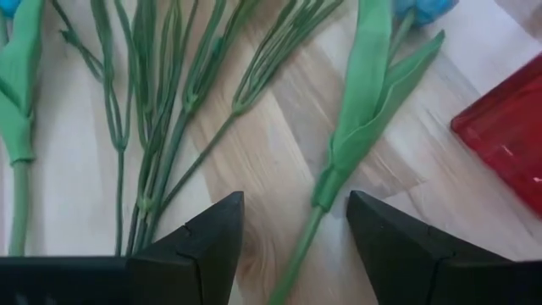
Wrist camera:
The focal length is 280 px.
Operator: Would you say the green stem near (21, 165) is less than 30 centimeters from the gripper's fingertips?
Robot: Yes.
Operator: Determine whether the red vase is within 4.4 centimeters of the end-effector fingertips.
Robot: No.
